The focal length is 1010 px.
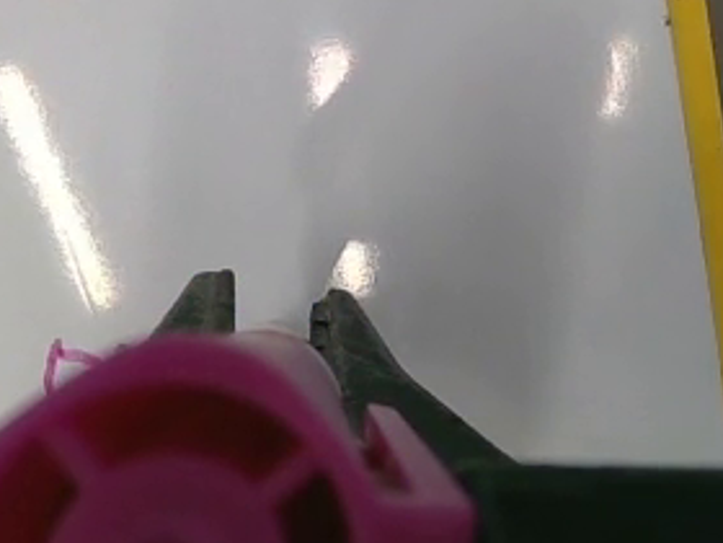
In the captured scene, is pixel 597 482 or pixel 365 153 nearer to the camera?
pixel 597 482

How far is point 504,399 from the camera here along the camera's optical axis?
0.19m

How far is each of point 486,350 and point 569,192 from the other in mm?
33

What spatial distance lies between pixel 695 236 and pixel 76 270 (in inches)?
4.42

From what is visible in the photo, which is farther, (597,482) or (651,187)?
(651,187)

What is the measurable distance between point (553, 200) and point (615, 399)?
0.04m

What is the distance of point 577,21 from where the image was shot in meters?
0.16

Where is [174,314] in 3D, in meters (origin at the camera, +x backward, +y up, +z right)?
(-0.130, -0.005, -0.024)

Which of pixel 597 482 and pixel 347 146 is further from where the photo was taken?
pixel 347 146

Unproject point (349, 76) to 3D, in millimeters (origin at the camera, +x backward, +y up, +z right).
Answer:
(-169, 33, -2)

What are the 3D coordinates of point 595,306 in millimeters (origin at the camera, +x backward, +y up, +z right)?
(-178, -6, 40)

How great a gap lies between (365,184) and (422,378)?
0.04 metres

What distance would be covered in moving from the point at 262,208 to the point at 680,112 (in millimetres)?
72

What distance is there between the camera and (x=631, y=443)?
0.19 meters

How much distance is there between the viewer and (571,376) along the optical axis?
184mm

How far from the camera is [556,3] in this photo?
159mm

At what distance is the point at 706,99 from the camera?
162mm

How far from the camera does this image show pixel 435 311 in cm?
18.3

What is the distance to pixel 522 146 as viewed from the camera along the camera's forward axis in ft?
0.56

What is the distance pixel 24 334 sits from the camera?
200 millimetres

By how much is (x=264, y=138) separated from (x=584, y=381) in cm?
7.1
